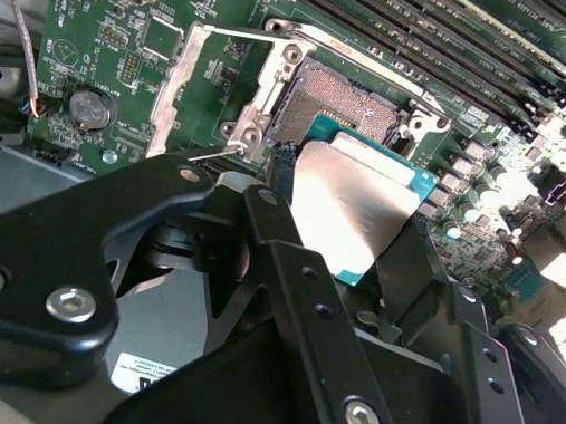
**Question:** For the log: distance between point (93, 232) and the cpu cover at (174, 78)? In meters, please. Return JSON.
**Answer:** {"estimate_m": 0.095}

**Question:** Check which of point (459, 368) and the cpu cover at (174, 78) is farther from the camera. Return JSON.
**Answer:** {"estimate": "cpu cover at (174, 78)"}

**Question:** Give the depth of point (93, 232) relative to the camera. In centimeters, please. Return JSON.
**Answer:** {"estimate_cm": 8.0}

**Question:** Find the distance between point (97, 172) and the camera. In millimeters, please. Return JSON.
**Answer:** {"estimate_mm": 257}

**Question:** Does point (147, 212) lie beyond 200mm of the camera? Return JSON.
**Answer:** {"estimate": false}

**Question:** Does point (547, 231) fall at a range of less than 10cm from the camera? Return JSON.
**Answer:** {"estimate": false}

